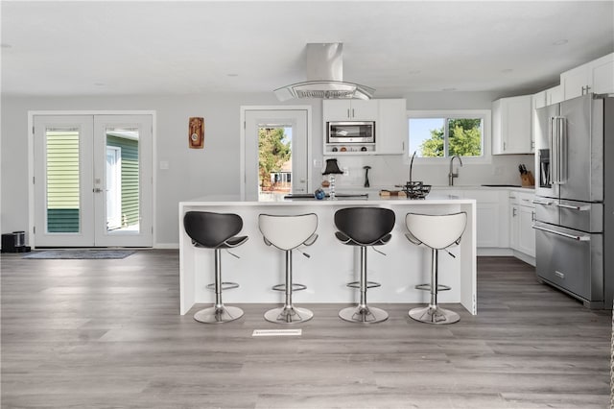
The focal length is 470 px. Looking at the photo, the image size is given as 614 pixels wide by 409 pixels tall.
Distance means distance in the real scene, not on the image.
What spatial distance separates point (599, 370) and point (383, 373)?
1224mm

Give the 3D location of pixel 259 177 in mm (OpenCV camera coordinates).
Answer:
(-716, -412, 7082)

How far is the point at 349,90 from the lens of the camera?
14.8ft

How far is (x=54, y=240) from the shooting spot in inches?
287

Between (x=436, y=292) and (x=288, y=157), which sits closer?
(x=436, y=292)

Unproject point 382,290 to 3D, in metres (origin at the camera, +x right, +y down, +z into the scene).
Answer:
(0.66, 0.75, 4.11)

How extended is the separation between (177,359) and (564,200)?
3.53 m

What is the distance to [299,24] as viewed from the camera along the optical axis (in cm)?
385

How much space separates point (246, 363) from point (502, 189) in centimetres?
474

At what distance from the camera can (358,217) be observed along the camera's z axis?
3.48 metres

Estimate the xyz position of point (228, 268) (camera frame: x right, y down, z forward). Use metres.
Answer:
(-0.68, 0.56, 4.10)

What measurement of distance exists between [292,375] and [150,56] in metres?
3.69

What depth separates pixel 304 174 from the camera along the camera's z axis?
23.0 feet

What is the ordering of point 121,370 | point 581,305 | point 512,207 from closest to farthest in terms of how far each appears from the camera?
point 121,370 → point 581,305 → point 512,207

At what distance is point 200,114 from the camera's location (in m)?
7.11

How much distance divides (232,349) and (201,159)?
4.57 metres

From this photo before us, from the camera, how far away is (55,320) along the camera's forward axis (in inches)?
143

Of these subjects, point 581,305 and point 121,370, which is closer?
point 121,370

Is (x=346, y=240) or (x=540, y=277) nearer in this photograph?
(x=346, y=240)

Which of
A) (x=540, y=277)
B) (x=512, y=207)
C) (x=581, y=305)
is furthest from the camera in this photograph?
(x=512, y=207)

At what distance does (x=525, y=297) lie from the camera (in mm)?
4285

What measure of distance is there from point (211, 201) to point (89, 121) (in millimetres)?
4377

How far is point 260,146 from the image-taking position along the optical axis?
7.09 m
